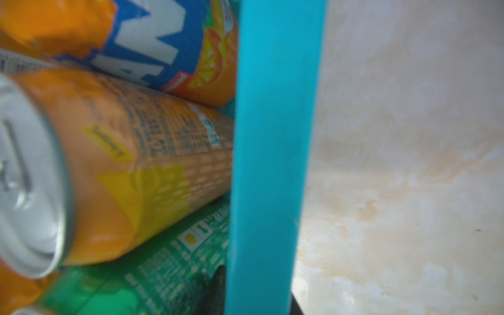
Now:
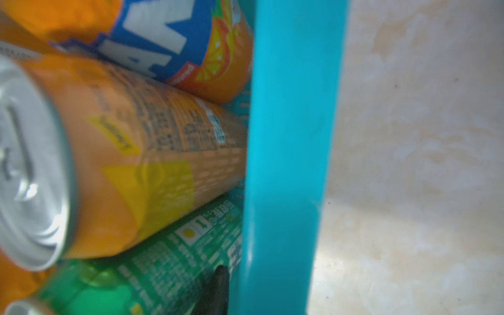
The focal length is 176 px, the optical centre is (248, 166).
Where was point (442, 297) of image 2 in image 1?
out of view
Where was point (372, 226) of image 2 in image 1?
out of view
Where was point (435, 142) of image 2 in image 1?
out of view
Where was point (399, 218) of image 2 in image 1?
out of view
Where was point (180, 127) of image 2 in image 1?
moved
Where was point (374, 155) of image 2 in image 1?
out of view
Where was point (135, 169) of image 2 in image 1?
moved
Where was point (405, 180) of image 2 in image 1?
out of view
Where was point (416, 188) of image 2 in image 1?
out of view
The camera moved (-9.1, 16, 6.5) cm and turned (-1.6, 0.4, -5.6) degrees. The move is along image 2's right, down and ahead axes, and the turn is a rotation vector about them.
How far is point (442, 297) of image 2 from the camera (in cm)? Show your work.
Match in image 1: out of view, so can't triangulate
Estimated depth ~ 11.3 cm
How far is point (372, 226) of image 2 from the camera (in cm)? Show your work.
Match in image 1: out of view, so can't triangulate
Estimated depth ~ 12.2 cm
